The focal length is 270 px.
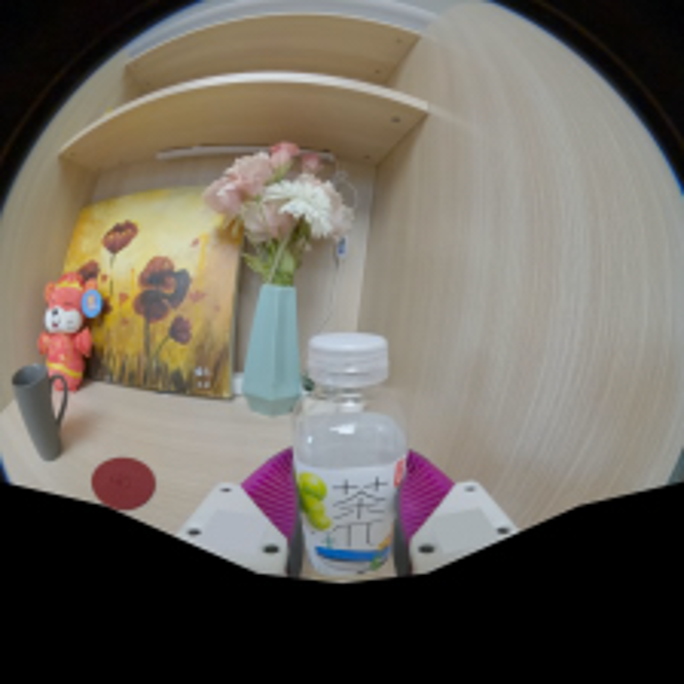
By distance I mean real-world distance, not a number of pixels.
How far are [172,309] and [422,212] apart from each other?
0.425 metres

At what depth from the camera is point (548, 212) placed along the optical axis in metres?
0.121

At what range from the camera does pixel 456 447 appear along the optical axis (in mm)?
215

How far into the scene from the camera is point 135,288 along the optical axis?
1.235 feet

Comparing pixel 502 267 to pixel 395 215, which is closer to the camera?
pixel 502 267

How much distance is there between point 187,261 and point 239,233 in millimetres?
107

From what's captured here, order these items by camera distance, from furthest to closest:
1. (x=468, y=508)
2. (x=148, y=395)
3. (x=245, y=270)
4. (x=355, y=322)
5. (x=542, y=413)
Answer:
1. (x=355, y=322)
2. (x=245, y=270)
3. (x=148, y=395)
4. (x=542, y=413)
5. (x=468, y=508)

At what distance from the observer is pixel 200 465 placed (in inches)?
9.85

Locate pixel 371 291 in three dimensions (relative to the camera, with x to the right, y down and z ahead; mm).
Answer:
(52, -92, 491)

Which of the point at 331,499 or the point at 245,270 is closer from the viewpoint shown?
the point at 331,499

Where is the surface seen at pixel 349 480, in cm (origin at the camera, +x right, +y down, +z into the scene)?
(0.3, 5.8, 10.0)

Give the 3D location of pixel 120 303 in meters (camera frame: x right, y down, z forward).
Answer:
(-0.422, -0.071, 0.368)

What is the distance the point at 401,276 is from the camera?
14.36 inches

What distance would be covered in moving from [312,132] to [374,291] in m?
0.327

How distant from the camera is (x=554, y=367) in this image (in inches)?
4.90

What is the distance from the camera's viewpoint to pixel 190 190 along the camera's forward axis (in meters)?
0.399

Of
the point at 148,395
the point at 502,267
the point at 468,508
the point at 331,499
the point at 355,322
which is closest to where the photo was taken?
the point at 468,508

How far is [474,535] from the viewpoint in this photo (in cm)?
6.0

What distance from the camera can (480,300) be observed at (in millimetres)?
201

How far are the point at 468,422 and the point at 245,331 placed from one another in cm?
42.6

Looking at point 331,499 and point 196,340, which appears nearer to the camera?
point 331,499

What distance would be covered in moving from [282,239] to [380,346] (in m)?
0.314

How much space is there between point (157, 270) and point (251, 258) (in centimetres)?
19.8
